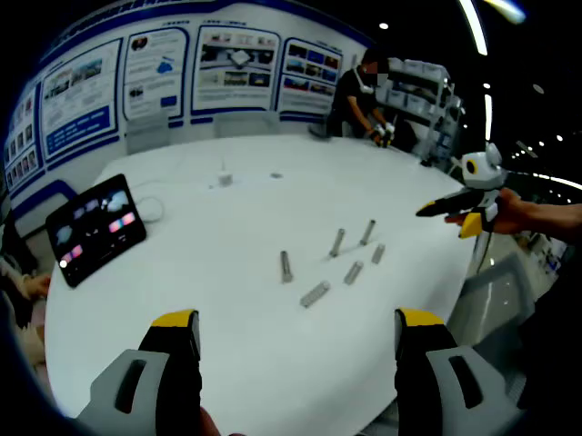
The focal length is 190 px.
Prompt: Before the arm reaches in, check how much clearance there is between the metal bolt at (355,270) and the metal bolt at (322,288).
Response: ~0.033 m

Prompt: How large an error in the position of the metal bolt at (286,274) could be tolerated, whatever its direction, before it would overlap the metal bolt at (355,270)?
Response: ~0.087 m

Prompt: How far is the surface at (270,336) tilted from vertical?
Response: ~90 deg

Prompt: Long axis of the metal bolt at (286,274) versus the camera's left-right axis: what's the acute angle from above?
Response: ~82 deg

